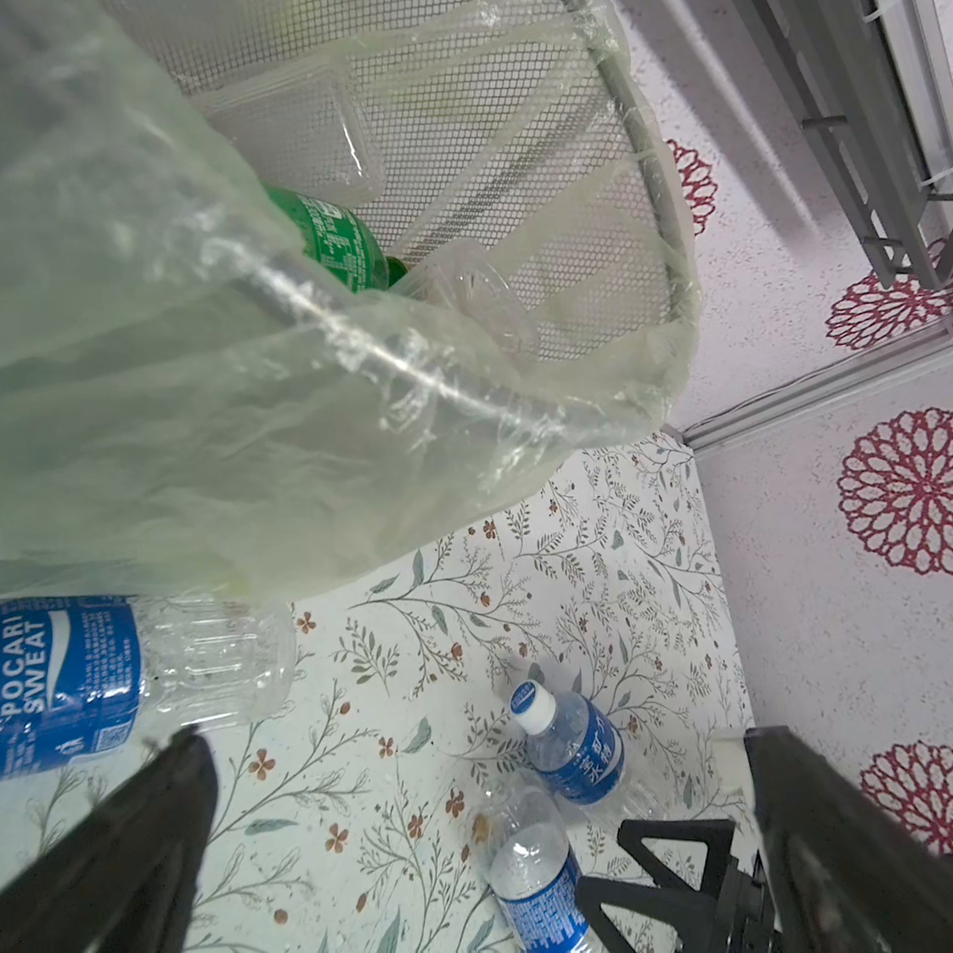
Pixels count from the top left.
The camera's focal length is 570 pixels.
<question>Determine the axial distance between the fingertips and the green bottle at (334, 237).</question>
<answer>18.3 centimetres</answer>
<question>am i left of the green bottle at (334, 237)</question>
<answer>no</answer>
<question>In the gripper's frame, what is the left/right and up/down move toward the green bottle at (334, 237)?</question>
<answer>6.9 centimetres left, then 5.1 centimetres up</answer>
